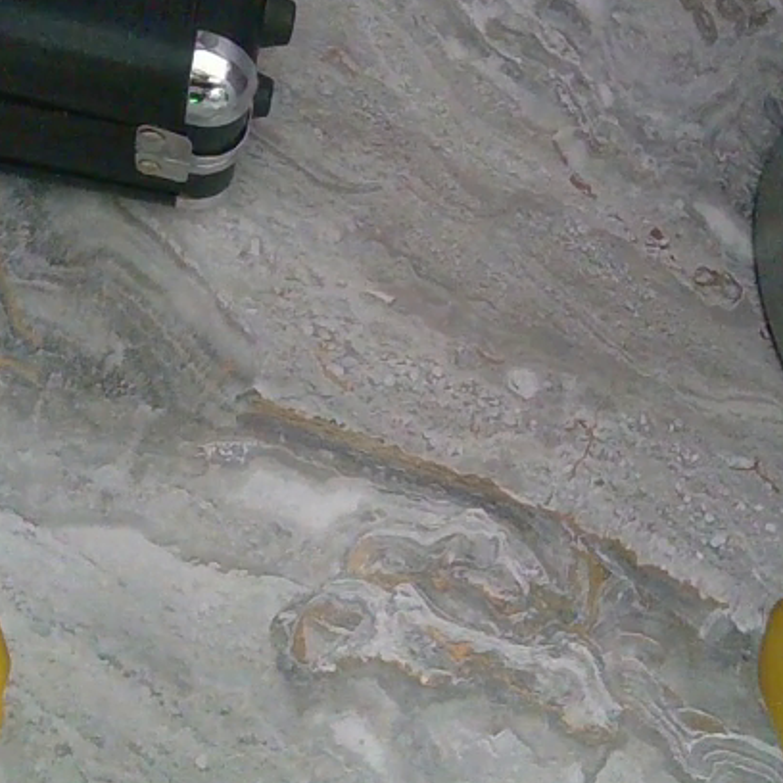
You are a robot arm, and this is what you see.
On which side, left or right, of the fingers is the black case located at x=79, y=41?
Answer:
Left, as far as I can tell.
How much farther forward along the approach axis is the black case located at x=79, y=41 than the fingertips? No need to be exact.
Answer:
4 in.
